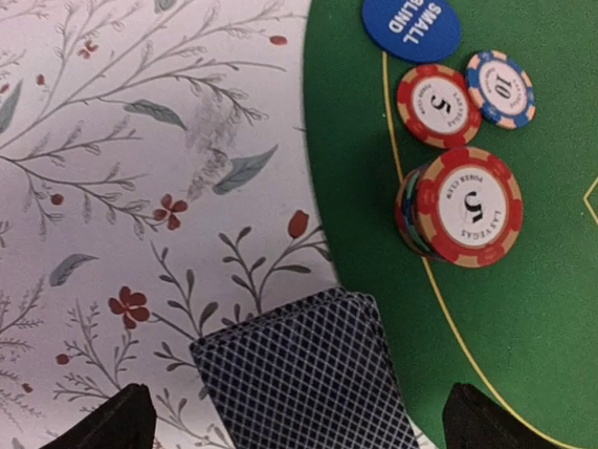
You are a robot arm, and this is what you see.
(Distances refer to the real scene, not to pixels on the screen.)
distance between the spot at column 367, row 39 and the spot at column 201, row 184 - 98 mm
measured distance the spot at column 453, row 8 to the spot at column 351, row 351 - 167 mm
deeper object, the spot at column 173, row 430 vs the spot at column 351, row 351 - the spot at column 173, row 430
